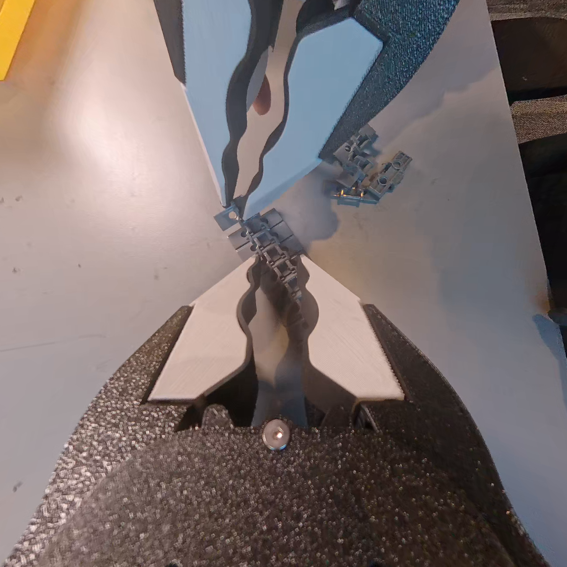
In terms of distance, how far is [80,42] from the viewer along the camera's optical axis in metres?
0.200

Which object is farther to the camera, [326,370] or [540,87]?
[540,87]

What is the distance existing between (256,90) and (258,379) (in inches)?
6.44

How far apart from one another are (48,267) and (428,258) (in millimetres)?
253

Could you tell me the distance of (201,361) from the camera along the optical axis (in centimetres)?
7.3

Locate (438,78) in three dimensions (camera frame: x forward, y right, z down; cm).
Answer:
(18.5, 12.0, -16.0)

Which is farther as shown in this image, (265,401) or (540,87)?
(540,87)

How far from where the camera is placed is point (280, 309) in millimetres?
151

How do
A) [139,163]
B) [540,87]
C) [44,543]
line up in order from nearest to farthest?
[44,543], [139,163], [540,87]

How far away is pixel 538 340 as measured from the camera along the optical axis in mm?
144

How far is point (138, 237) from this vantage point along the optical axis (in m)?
0.163

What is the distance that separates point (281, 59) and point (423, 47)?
16.8 centimetres

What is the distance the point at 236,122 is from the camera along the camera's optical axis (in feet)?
0.356

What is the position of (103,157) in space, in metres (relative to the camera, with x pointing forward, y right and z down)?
(0.177, -0.134, -0.094)

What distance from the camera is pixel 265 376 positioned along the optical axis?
0.470 ft

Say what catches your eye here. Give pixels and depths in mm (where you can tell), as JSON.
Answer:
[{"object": "grey track chain", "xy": [270, 245]}, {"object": "small grey link", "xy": [226, 218], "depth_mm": 161}, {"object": "white table", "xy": [107, 214], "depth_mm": 167}]

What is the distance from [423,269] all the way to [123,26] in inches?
12.31

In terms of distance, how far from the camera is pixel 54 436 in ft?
0.453
